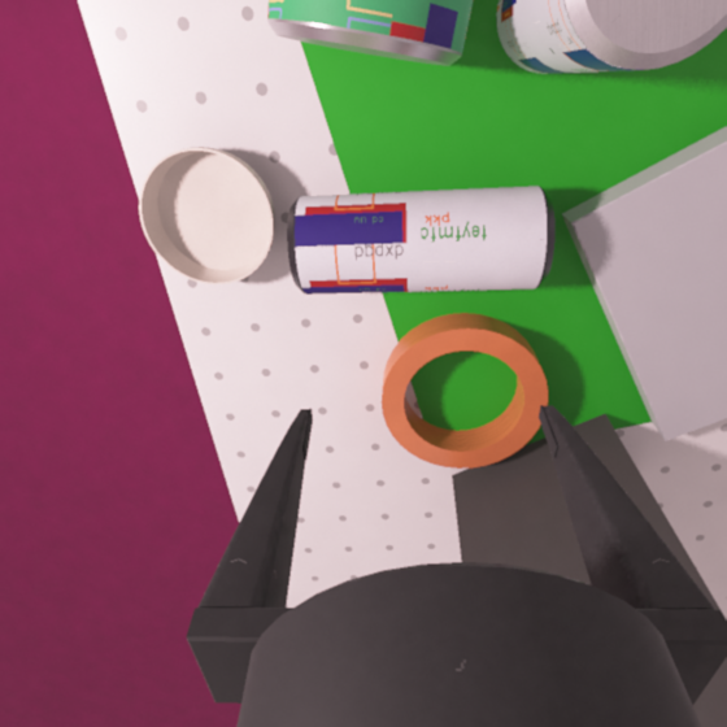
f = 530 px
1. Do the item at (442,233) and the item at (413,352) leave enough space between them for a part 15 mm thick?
yes
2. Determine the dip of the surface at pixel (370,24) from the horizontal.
approx. 4°
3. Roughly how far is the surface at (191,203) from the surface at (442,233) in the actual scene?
approx. 150 mm
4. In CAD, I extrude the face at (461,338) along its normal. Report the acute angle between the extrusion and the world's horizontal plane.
approx. 90°
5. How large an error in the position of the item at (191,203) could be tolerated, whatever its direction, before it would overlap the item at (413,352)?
approx. 99 mm
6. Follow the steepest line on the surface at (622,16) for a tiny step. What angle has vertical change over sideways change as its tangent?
approx. 0°
